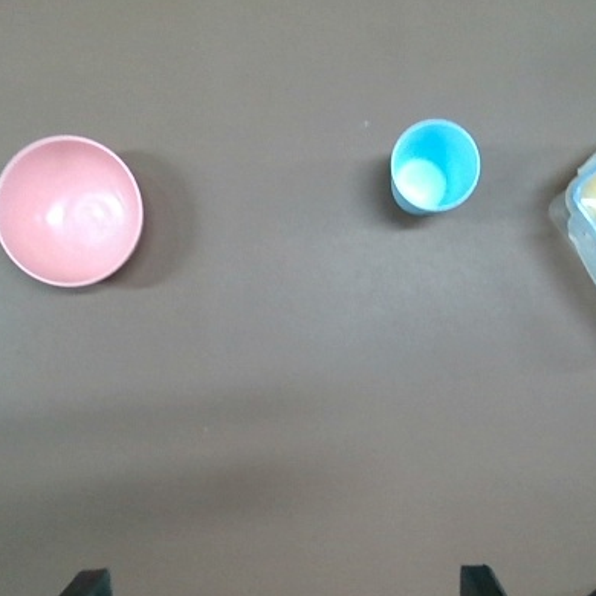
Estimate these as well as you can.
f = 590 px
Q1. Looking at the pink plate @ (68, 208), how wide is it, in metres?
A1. around 0.135 m

